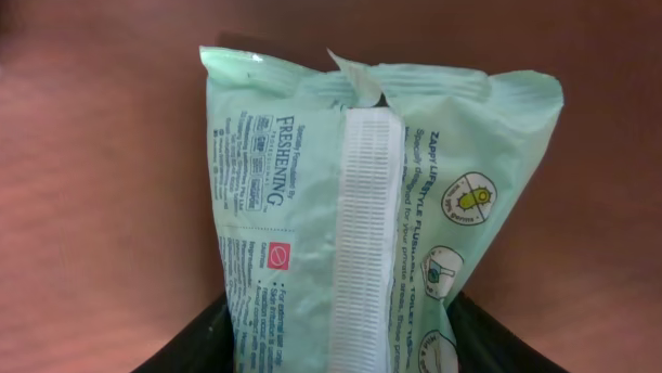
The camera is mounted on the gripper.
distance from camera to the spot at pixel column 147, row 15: 0.098 m.
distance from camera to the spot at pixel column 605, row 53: 0.098 m.
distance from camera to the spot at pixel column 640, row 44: 0.098 m.
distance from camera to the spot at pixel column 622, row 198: 0.099 m.
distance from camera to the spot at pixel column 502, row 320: 0.101 m.
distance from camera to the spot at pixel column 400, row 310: 0.074 m.
